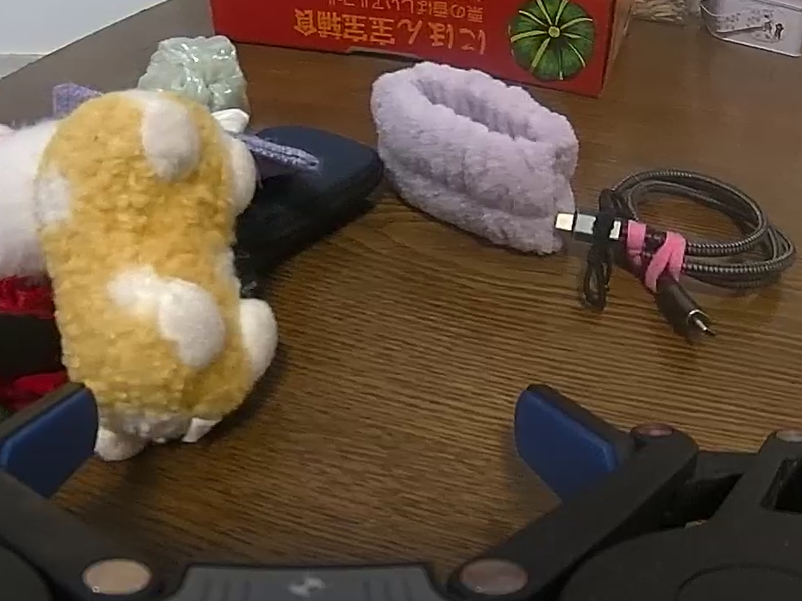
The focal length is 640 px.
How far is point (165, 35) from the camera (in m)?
0.570
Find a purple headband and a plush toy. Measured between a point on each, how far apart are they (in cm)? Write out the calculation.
Purple headband: at (471, 151), depth ≈ 23.2 cm
Plush toy: at (140, 194), depth ≈ 16.4 cm
Offset across the image ≈ 10.6 cm
Depth offset = 23.2 − 16.4 = 6.8 cm
Distance = √(offset across the image² + depth offset²) = √(10.6² + 6.8²) = 12.6 cm
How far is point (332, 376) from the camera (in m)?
0.206
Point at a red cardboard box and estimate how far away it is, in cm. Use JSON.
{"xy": [543, 15], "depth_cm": 37.6}
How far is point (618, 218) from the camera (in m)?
0.227
